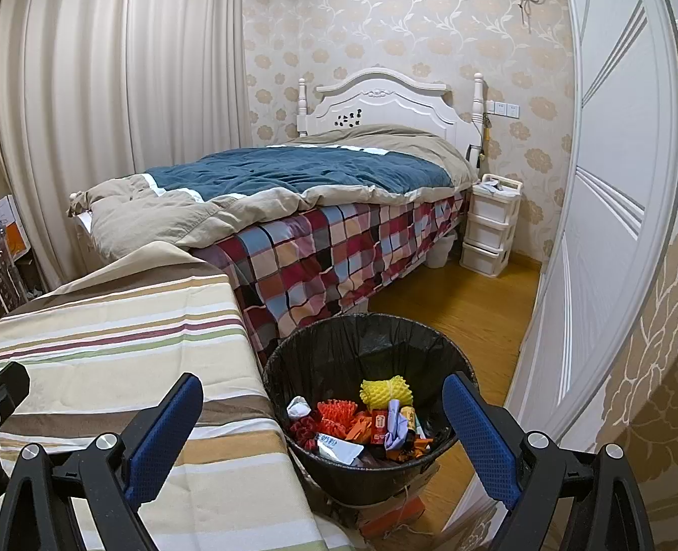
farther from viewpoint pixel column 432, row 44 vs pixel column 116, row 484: pixel column 432, row 44
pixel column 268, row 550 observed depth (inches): 5.3
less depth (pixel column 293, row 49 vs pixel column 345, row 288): pixel column 345, row 288
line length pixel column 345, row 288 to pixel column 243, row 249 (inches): 16.1
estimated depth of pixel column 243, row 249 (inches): 25.0
